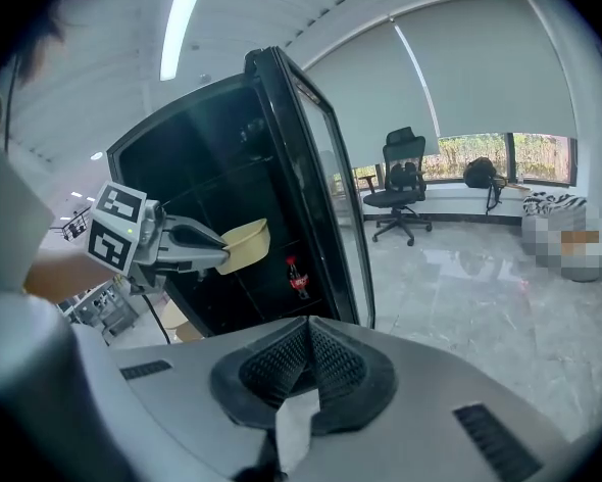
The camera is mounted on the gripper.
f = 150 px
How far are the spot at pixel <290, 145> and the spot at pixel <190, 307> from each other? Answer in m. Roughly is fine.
about 0.4 meters
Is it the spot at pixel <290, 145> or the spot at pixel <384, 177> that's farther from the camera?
the spot at pixel <384, 177>
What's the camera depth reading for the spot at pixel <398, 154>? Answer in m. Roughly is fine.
about 1.4 meters
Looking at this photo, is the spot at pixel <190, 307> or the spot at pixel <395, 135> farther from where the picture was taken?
the spot at pixel <395, 135>
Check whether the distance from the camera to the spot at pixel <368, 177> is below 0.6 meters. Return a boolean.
false
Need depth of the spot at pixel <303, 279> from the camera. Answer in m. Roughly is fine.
about 0.4 meters
